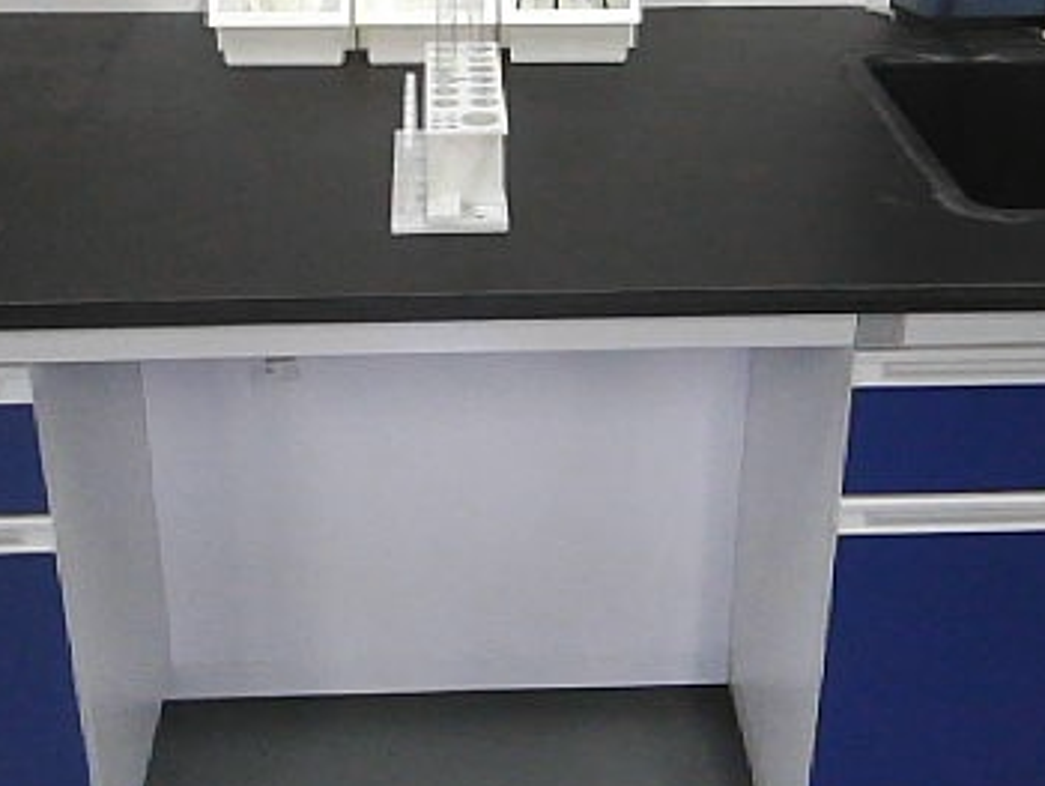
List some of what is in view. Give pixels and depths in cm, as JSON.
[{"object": "white test tube rack", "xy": [452, 147], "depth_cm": 123.8}]
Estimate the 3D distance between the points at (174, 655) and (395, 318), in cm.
73.2
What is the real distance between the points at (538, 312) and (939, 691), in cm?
55.0
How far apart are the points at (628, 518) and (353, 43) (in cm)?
61.8
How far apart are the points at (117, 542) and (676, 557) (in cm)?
63.3
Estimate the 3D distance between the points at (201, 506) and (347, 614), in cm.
22.0
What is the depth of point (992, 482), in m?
1.266
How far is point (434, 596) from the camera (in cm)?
172.8
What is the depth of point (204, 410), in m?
1.604
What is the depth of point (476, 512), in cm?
167.6
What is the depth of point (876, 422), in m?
1.225
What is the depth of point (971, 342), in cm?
119.9
